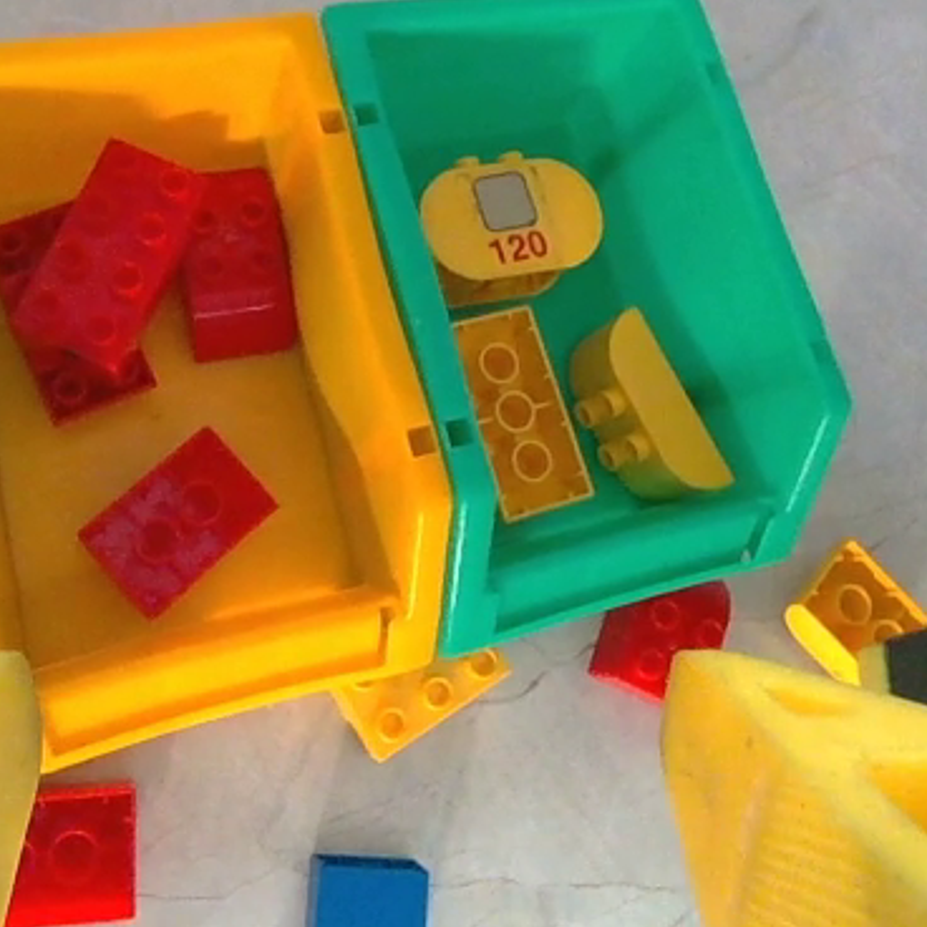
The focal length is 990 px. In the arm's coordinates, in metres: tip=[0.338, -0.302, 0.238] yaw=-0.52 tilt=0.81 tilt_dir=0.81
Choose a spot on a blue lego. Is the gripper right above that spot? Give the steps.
Blue lego: pixel (371, 898)
Where the gripper would land: (185, 684)
Offset right in the picture ≈ 0.056 m
Offset up in the picture ≈ -0.057 m
Picture right, in the arm's axes = (cos(yaw), sin(yaw)) = (cos(-0.52), sin(-0.52)) = (0.868, -0.497)
Picture up, in the arm's axes = (-sin(yaw), cos(yaw)) = (0.497, 0.868)
Move = offset right * picture right + offset up * picture up = 0.056 * (0.868, -0.497) + (-0.057) * (0.497, 0.868) = (0.020, -0.077) m
Target = tip + move = (0.338, -0.302) + (0.020, -0.077) = (0.358, -0.379) m
Distance to move = sqrt(0.020^2 + (-0.077)^2) = 0.080 m
Lined up (within 0.02 m)? 0.080 >= 0.02, so no
